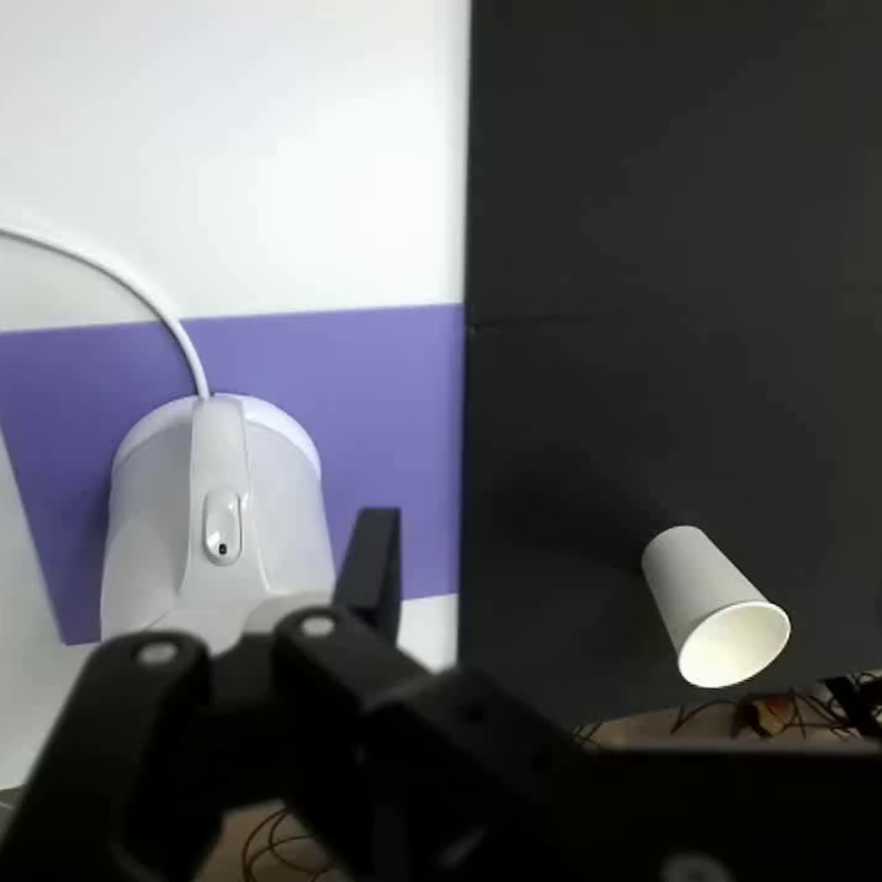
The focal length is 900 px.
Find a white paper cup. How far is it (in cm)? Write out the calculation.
Pixel: (703, 588)
Endpoints: (642, 555), (760, 672)
Apparent size = √((760 − 642)² + (672 − 555)²) = 166 px
Actual size ≈ 12.8 cm
Distance from the camera = focal length × actual size ÷ apparent size = 900 × 12.8 ÷ 166 = 69.4 cm
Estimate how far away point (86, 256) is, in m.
0.51
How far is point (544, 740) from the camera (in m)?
0.09
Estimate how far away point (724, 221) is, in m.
0.60
